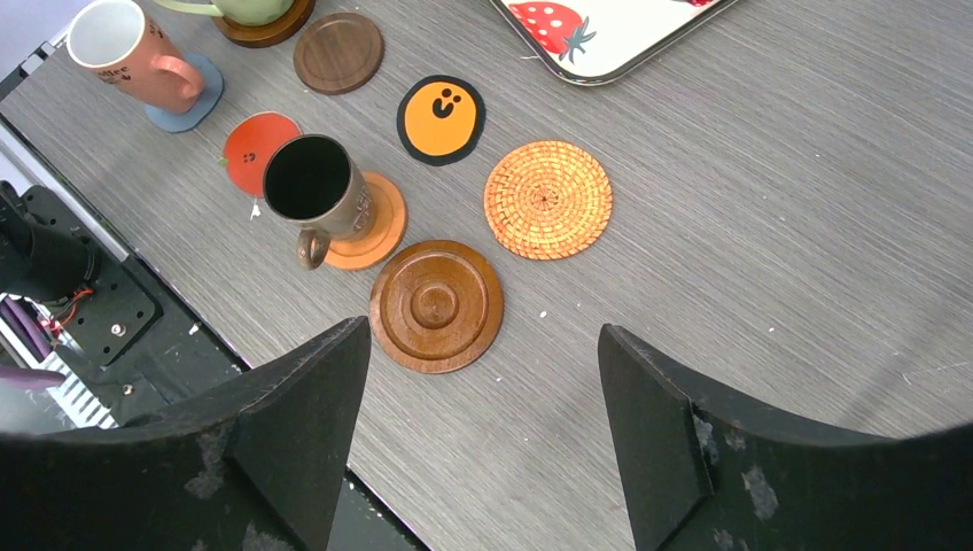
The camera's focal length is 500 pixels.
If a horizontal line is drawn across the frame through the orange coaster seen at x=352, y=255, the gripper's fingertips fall below it.
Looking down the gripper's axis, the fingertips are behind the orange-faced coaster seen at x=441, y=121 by 12.3in.
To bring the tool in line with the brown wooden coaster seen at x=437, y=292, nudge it left.
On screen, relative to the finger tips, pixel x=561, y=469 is lower.
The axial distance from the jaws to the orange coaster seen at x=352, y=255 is 7.9in.
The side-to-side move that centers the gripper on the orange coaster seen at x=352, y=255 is 4.5in to the left.
